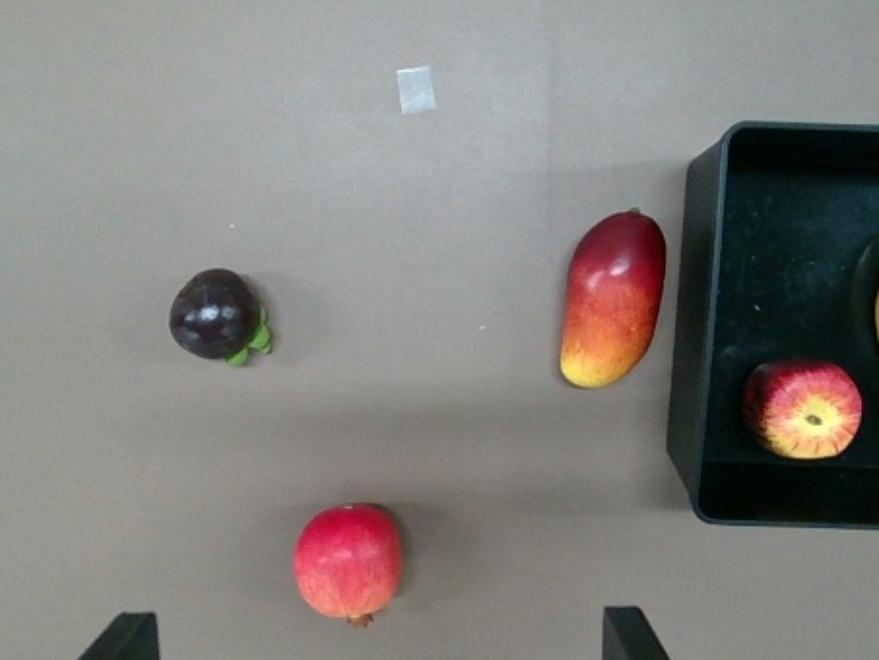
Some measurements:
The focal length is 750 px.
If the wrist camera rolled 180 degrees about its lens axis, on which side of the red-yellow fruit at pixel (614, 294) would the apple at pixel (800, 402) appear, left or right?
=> Left.
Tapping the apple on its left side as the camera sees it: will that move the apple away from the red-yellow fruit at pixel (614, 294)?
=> Yes.
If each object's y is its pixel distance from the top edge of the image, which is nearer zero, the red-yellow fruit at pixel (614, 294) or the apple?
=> The red-yellow fruit.
